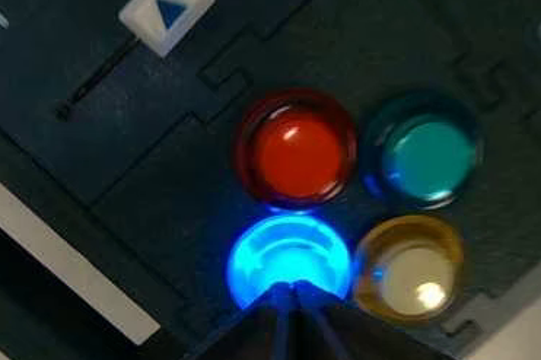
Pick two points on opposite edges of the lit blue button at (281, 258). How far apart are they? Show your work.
Real span ≈ 3.2 cm
Edges: (227, 264), (348, 251)
Apparent span = √((348 − 227)² + (264 − 251)²) = 122 px
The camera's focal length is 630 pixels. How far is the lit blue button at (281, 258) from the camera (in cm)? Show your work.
Distance = focal length × real span ÷ apparent span = 630 × 3.2 ÷ 122 = 16.5 cm
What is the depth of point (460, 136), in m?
0.158
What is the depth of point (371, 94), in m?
0.161
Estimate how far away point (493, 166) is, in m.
0.170
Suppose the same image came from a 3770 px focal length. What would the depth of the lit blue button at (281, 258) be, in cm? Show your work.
Distance = focal length × real span ÷ apparent span = 3770 × 3.2 ÷ 122 = 98.9 cm
